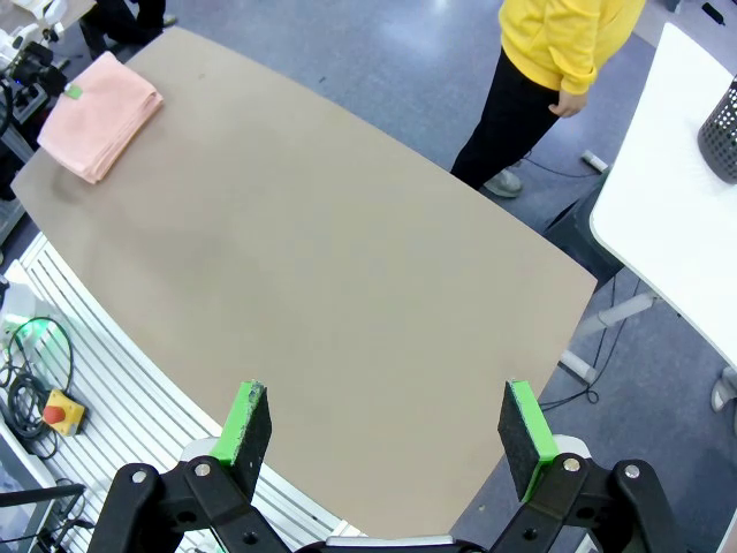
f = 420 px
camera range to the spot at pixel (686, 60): 97.2 cm
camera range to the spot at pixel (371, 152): 76.2 cm
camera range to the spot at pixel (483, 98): 192.9 cm
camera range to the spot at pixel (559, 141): 191.0 cm
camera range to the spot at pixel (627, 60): 218.1 cm
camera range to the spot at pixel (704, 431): 147.3 cm
